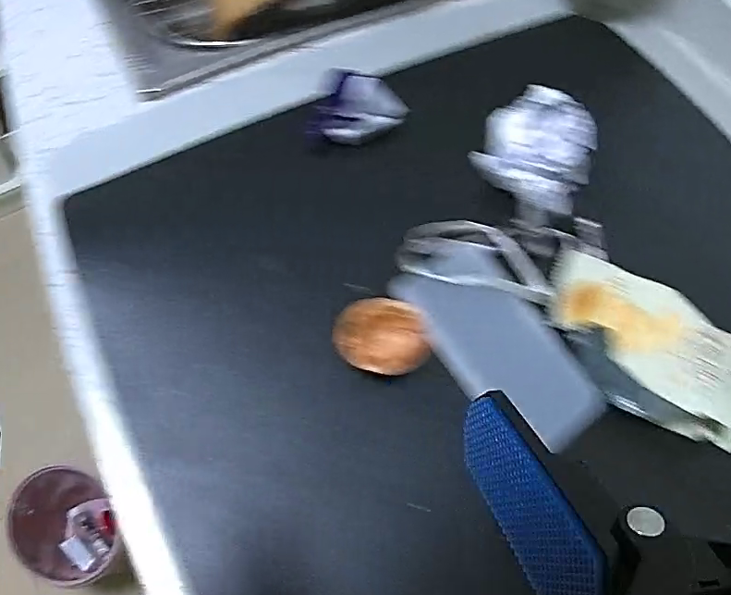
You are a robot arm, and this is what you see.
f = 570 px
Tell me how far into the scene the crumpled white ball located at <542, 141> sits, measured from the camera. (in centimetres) Close to 28.8 centimetres.
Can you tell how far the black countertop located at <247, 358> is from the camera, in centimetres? About 26.4 centimetres from the camera.
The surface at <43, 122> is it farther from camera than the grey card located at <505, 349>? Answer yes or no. Yes.
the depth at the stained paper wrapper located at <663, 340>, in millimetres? Close to 252 millimetres.
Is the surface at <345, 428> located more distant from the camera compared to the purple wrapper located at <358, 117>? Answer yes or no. No.
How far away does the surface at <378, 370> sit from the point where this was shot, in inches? The surface at <378, 370> sits about 9.9 inches away.
